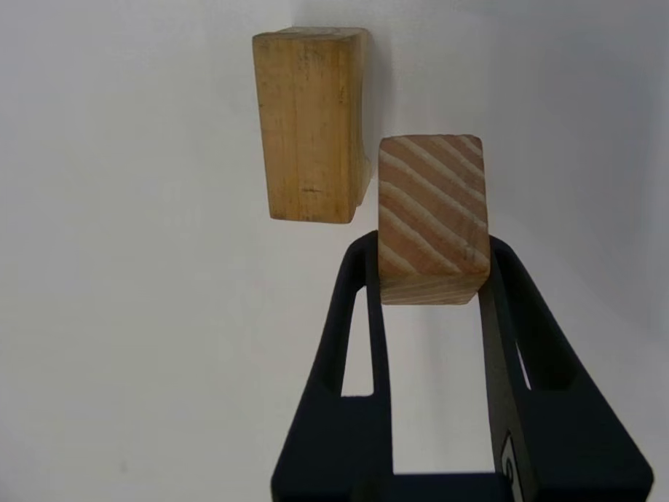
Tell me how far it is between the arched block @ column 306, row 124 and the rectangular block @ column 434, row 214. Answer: About 6.0 cm apart.
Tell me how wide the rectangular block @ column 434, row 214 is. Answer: About 2.5 cm.
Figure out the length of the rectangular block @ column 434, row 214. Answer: Best guess, 4.2 cm.
